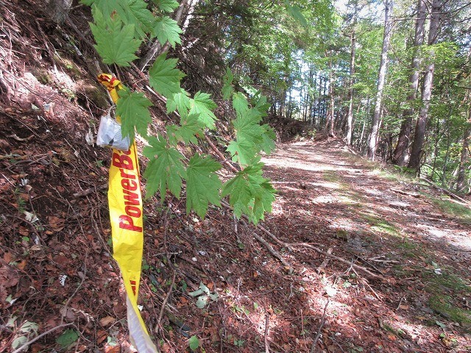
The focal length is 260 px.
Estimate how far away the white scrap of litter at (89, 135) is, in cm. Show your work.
Opposite edges: (89, 127), (92, 146)
True size ≈ 21.4 cm
Size in pixels = √((92 - 89)² + (146 - 127)²) = 19 px
Distance from the camera = focal length · true size / size in pixels = 260 · 21.4 / 19 = 292.8 cm
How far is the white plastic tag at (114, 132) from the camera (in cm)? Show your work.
Opposite edges: (109, 114), (109, 147)
True size ≈ 16.6 cm
Size in pixels = 147 - 114 = 33 px
Distance from the camera = focal length · true size / size in pixels = 260 · 16.6 / 33 = 130.8 cm
